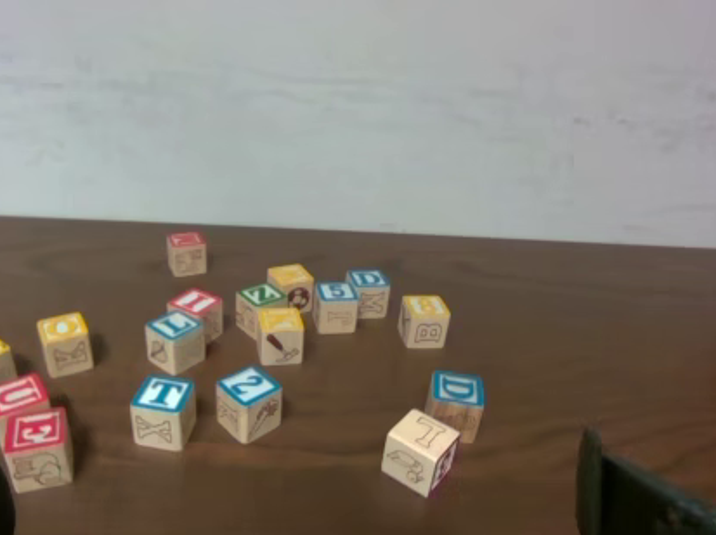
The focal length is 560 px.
<question>If one arm comes in from the left edge of the photo and another from the right, which arm is nearer to the pale block near (x=163, y=406), left or right?
(a) left
(b) right</question>
<answer>a</answer>
<question>Would someone who claims the pale block near (x=163, y=406) lies right of the image centre be mistaken?
(a) no
(b) yes</question>
<answer>b</answer>
